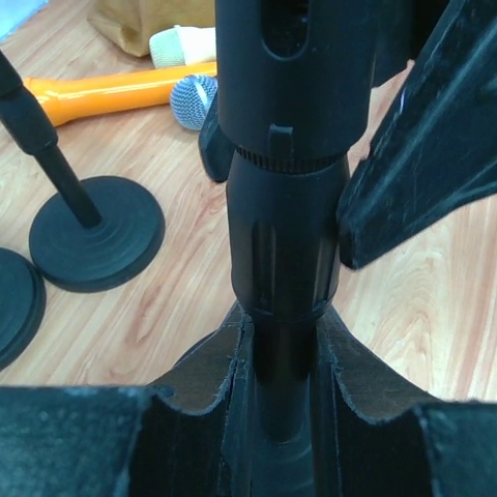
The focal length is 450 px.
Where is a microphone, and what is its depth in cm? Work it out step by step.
Pixel: (182, 46)
Edge pixels: (180, 26), (185, 64)
Apparent size = sqrt((185 - 180)^2 + (64 - 26)^2) = 38 px
Physical size: about 3.8 cm
Depth = focal length * physical size / apparent size = 450 * 3.8 / 38 = 45.0 cm
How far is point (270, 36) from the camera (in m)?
0.07
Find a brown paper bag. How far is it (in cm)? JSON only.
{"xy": [137, 26], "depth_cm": 47.9}
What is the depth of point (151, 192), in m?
0.40
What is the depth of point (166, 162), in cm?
42.2
